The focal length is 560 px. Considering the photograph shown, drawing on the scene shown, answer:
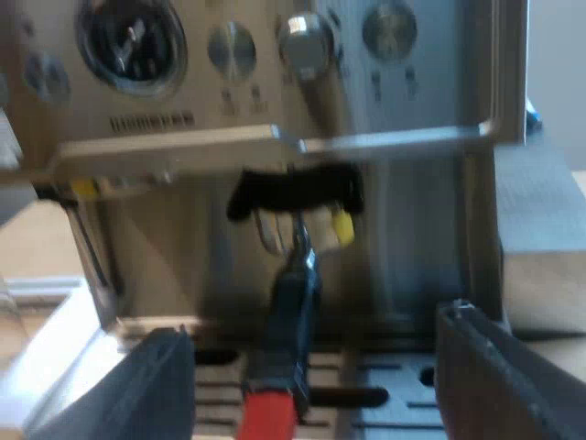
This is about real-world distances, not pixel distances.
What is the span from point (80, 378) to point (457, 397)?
369 millimetres

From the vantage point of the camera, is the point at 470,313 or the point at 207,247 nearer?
the point at 470,313

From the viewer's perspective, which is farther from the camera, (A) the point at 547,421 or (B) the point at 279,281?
(B) the point at 279,281

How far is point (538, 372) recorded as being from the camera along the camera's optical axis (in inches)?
3.33

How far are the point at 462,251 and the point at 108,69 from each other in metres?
0.25

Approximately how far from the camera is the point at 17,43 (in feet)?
0.78

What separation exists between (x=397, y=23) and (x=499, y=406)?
15.8 cm

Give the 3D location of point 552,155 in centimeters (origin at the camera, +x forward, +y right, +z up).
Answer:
(56.0, 25.0, 7.4)

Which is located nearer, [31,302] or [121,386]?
[121,386]

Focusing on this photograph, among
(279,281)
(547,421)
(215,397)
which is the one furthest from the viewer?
(215,397)

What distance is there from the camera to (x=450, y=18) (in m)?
0.20

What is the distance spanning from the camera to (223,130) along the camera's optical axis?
24.1 cm

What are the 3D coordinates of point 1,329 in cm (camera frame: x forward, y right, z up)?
(48.6, -25.8, -8.6)

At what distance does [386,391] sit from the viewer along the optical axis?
35.1 centimetres

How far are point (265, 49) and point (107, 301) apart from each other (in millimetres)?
294

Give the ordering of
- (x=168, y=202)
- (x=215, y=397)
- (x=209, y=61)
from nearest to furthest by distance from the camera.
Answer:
1. (x=209, y=61)
2. (x=215, y=397)
3. (x=168, y=202)

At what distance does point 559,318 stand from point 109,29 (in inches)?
15.01

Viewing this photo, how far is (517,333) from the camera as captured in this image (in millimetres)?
454

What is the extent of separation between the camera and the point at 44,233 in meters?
0.77

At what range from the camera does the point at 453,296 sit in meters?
0.39

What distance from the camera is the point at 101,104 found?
0.24m

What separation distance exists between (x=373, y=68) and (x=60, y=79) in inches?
5.25

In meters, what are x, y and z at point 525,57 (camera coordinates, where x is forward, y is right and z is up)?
(0.207, 0.082, 0.063)
